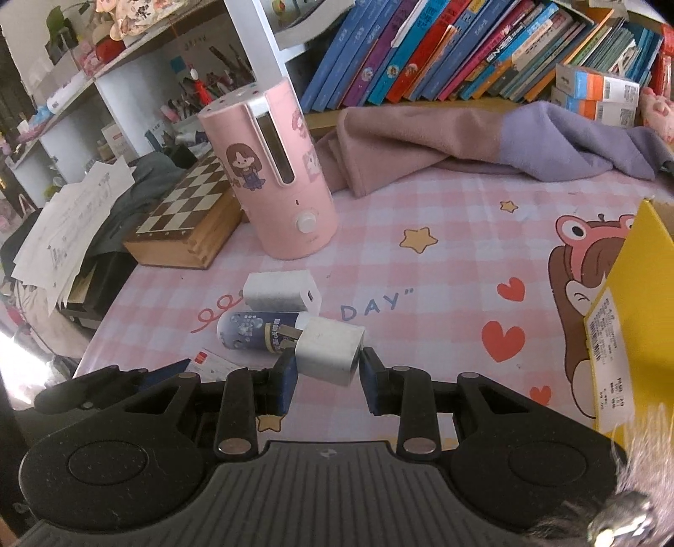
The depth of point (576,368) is 16.5 cm.
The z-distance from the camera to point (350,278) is 27.9 cm.
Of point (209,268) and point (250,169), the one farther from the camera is point (209,268).
